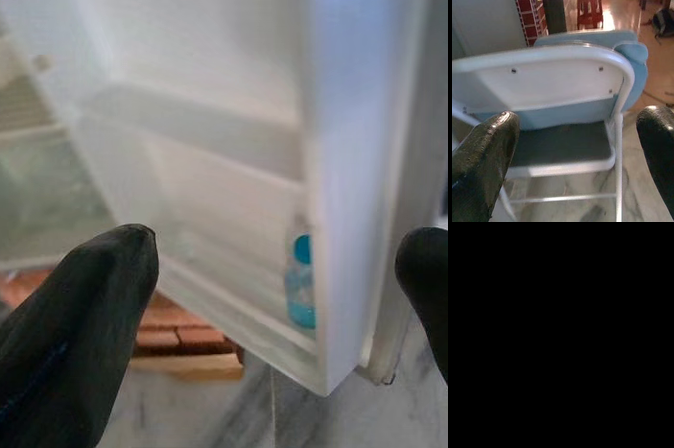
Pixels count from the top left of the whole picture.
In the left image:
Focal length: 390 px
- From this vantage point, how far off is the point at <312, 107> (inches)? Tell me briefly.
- The distance between the lens and the point at <312, 107> is 8.6in.
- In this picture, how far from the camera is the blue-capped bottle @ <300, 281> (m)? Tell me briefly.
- The range from the camera to the blue-capped bottle @ <300, 281> is 0.446m.
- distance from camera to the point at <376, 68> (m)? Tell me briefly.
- The camera is separated from the point at <376, 68> by 0.207m.
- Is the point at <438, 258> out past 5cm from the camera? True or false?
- true
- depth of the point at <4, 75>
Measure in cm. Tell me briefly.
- Measured from the camera, the point at <4, 75> is 90.9cm away.
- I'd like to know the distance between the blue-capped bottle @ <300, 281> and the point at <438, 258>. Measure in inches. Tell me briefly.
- A string stretched from the blue-capped bottle @ <300, 281> to the point at <438, 258> would measure 14.6in.
